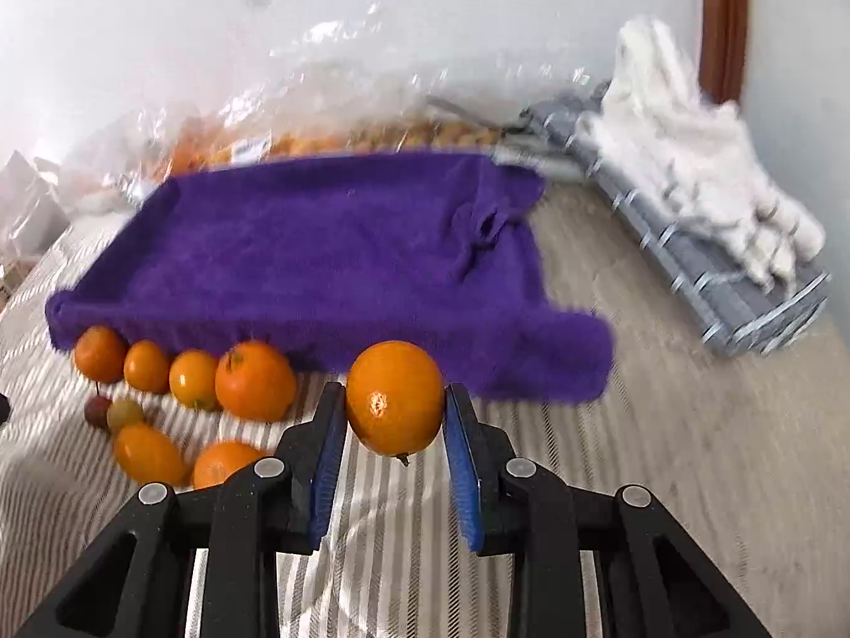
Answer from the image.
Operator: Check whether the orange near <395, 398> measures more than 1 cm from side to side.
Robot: yep
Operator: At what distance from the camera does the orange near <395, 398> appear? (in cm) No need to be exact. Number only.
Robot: 11
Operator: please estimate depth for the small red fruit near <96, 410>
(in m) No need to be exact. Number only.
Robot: 0.18
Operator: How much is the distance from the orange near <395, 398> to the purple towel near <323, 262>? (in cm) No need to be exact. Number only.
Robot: 18
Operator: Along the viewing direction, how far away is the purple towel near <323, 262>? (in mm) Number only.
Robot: 272
